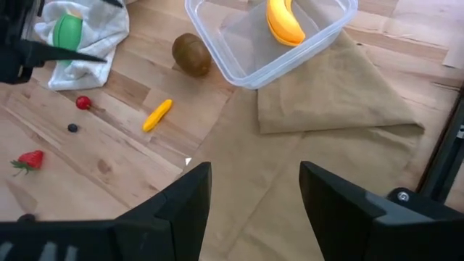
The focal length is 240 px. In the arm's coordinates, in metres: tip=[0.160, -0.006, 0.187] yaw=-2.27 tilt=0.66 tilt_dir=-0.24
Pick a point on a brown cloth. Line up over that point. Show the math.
Brown cloth: at (332, 98)
Spot straight below the gripper: (297, 180)
Gap right in the picture: about 0.050 m
Gap up in the picture: about 0.105 m
Picture right, in the arm's axes = (cos(yaw), sin(yaw)) = (cos(-2.27), sin(-2.27)) = (-0.644, -0.765)
Picture up, in the arm's axes = (-sin(yaw), cos(yaw)) = (0.765, -0.644)
Move = gap right * picture right + gap up * picture up = 0.050 * (-0.644, -0.765) + 0.105 * (0.765, -0.644) = (0.048, -0.106) m
Target = tip + move = (0.160, -0.006) + (0.048, -0.106) = (0.208, -0.112) m
Length of the move = sqrt(0.048^2 + (-0.106)^2) = 0.116 m
Lined up already (within 0.02 m)? 0.116 >= 0.02, so no
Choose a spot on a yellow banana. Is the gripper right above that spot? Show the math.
Yellow banana: at (287, 32)
Spot straight below the gripper: (297, 180)
Gap right in the picture: about 0.000 m
Gap up in the picture: about 0.196 m
Picture right, in the arm's axes = (cos(yaw), sin(yaw)) = (cos(-2.27), sin(-2.27)) = (-0.644, -0.765)
Picture up, in the arm's axes = (-sin(yaw), cos(yaw)) = (0.765, -0.644)
Move = gap right * picture right + gap up * picture up = 0.000 * (-0.644, -0.765) + 0.196 * (0.765, -0.644) = (0.150, -0.126) m
Target = tip + move = (0.160, -0.006) + (0.150, -0.126) = (0.310, -0.132) m
Length of the move = sqrt(0.150^2 + (-0.126)^2) = 0.196 m
Lined up (within 0.02 m)? 0.196 >= 0.02, so no
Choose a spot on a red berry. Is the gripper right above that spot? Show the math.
Red berry: at (83, 101)
Spot straight below the gripper: (297, 180)
Gap right in the picture: about -0.362 m
Gap up in the picture: about 0.138 m
Picture right, in the arm's axes = (cos(yaw), sin(yaw)) = (cos(-2.27), sin(-2.27)) = (-0.644, -0.765)
Picture up, in the arm's axes = (-sin(yaw), cos(yaw)) = (0.765, -0.644)
Move = gap right * picture right + gap up * picture up = -0.362 * (-0.644, -0.765) + 0.138 * (0.765, -0.644) = (0.339, 0.188) m
Target = tip + move = (0.160, -0.006) + (0.339, 0.188) = (0.499, 0.182) m
Length of the move = sqrt(0.339^2 + 0.188^2) = 0.388 m
Lined up (within 0.02 m)? 0.388 >= 0.02, so no
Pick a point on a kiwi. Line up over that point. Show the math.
Kiwi: at (191, 54)
Spot straight below the gripper: (297, 180)
Gap right in the picture: about -0.135 m
Gap up in the picture: about 0.178 m
Picture right, in the arm's axes = (cos(yaw), sin(yaw)) = (cos(-2.27), sin(-2.27)) = (-0.644, -0.765)
Picture up, in the arm's axes = (-sin(yaw), cos(yaw)) = (0.765, -0.644)
Move = gap right * picture right + gap up * picture up = -0.135 * (-0.644, -0.765) + 0.178 * (0.765, -0.644) = (0.223, -0.011) m
Target = tip + move = (0.160, -0.006) + (0.223, -0.011) = (0.383, -0.017) m
Length of the move = sqrt(0.223^2 + (-0.011)^2) = 0.223 m
Lined up already (within 0.02 m)? 0.223 >= 0.02, so no
